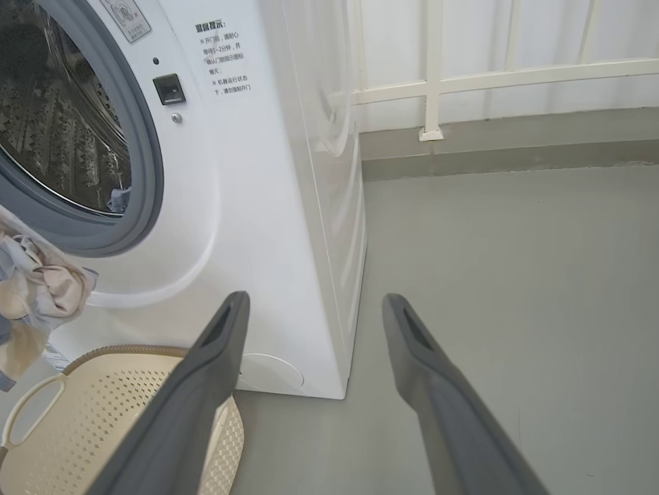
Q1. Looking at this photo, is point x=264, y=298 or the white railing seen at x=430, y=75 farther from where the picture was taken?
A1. white railing seen at x=430, y=75

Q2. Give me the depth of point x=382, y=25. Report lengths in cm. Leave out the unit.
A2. 83.5

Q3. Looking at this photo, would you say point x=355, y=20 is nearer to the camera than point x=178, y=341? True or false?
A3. false

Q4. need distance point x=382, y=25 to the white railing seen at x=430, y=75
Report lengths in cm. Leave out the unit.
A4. 17.2

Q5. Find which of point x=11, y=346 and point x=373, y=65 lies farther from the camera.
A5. point x=373, y=65

